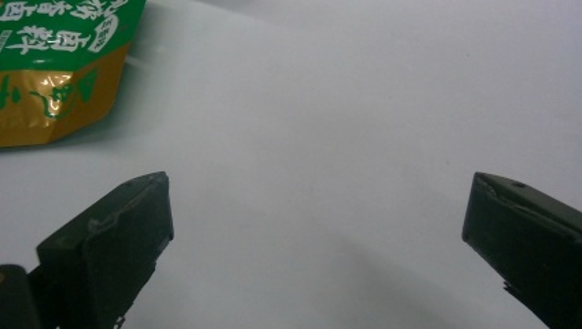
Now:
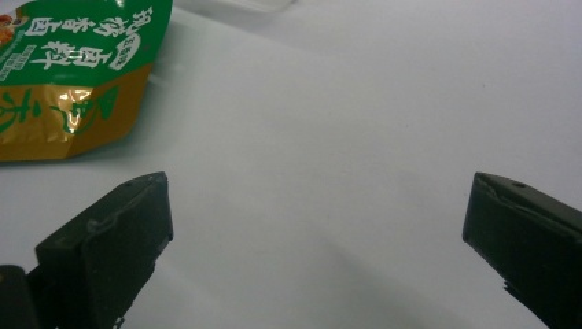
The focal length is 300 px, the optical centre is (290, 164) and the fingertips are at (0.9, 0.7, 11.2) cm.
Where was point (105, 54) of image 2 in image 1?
[84, 38]
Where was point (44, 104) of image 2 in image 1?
[23, 90]
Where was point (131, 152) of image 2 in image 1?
[113, 135]
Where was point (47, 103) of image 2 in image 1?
[26, 89]
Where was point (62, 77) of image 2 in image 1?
[40, 62]
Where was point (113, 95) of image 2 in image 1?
[92, 78]
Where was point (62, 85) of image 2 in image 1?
[41, 70]
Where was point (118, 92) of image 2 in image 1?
[97, 75]
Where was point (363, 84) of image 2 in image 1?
[349, 61]
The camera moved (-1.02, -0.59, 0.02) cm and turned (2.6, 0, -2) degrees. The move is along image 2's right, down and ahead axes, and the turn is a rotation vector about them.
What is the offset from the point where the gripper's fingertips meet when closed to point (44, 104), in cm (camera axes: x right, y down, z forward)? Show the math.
Same point in image 1: (23, 90)
Lens distortion: small
Corrected for the turn = (23, 90) rotated by (-2.6, 0, 2) degrees = (28, 95)
Shift in x = 28 - 44 = -16 px
Pixels from centre = 28 - 290 = -262 px
Depth = (focal length × move right - pixels from centre × move ahead) / shift = (300 × (-1.02) - (-262) × 0.02) / (-16) = (-306 - (-5.24)) / (-16) = -300.76 / (-16) = 18.8 cm
Right of the camera ≈ -15.6 cm
Down from the camera ≈ -3.8 cm
Offset = (right, down, depth) - fingertips = (-15.6, -3.8, 18.8) - (0.9, 0.7, 11.2) = (-16.5, -4.5, 7.6) cm
Between the fingers? no
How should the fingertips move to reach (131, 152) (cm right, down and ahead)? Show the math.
Same point in image 1: (113, 135)
Lens distortion: small
Corrected for the turn = (113, 135) rotated by (-2.6, 0, 2) degrees = (115, 143)
Shift in x = 115 - 131 = -16 px
Pixels from centre = 115 - 290 = -175 px
Depth = (focal length × move right - pixels from centre × move ahead) / shift = (300 × (-1.02) - (-175) × 0.02) / (-16) = (-306 - (-3.5)) / (-16) = -302.5 / (-16) = 18.9 cm
Right of the camera = (x - centre x) × depth / focal length = (131 - 290) × 18.9 / 300 = -10.0 cm
Down from the camera = (y - centre y) × depth / focal length = (152 - 164) × 18.9 / 300 = -0.8 cm
Offset = (right, down, depth) - fingertips = (-10.0, -0.8, 18.9) - (0.9, 0.7, 11.2) = (-10.9, -1.5, 7.7) cm
Between the fingers? no
